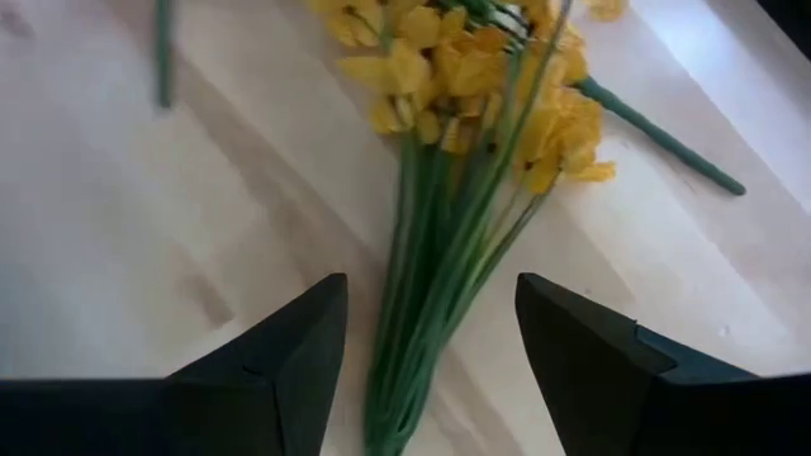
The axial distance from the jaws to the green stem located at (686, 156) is 0.082 m.
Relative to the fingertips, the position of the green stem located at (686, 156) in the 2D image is higher.
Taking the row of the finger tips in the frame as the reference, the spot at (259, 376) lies below it.
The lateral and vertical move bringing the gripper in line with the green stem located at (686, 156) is 0.114 m to the right and 0.020 m up.
